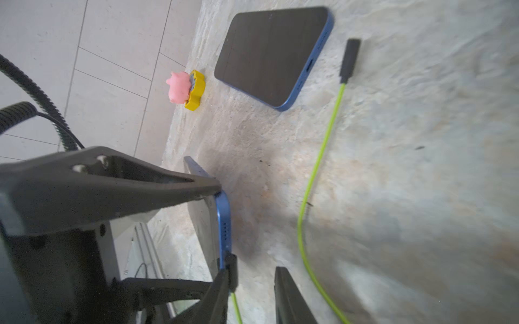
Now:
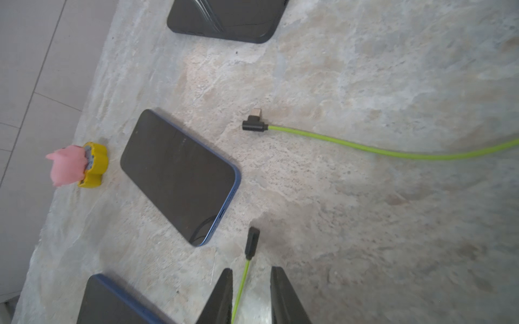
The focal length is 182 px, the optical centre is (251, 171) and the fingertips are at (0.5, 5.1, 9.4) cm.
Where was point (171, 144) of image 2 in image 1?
[258, 27]
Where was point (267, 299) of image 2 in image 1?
[366, 132]
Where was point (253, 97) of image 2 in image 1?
out of view
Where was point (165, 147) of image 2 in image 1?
[252, 35]
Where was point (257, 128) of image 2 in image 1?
out of view
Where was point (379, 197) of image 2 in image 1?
out of view
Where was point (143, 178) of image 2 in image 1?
[233, 73]
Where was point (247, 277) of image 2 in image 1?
[338, 118]
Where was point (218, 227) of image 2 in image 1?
[305, 85]
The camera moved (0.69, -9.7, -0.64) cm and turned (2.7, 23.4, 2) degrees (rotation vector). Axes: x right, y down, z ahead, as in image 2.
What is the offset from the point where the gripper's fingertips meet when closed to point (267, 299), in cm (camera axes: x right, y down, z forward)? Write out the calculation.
In image 1: (366, 132)
Lens distortion: small
Without the rotation = (366, 132) rotated by (-2.7, -23.4, -2) degrees = (278, 144)
Parallax in y = 144 - 299 = -155 px
Pixels from centre = 144 - 171 = -27 px
Depth = (focal length · move down - pixels from centre · move ahead) / parallax = (182 · (-9.7) - (-27) · (-0.64)) / (-155) = (-1765.4 - 17.28) / (-155) = -1782.68 / (-155) = 11.5 cm
Right of the camera ≈ 1.0 cm
Down from the camera ≈ 7.5 cm
From the fingertips = (right, down, depth) - fingertips = (1.0, 7.5, 11.5) - (0.5, 5.1, 9.4) = (0.5, 2.4, 2.1) cm
Would the fingertips close on that exact spot? no
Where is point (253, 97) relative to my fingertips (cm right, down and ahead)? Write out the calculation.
In image 1: out of view, so can't triangulate
Depth by eye ≈ 15.9 cm
Right of the camera ≈ 0.2 cm
Down from the camera ≈ -6.0 cm
From the fingertips = (right, down, depth) - fingertips = (0.2, -6.0, 15.9) - (0.5, 5.1, 9.4) = (-0.3, -11.1, 6.5) cm
Would the fingertips close on that exact spot? no
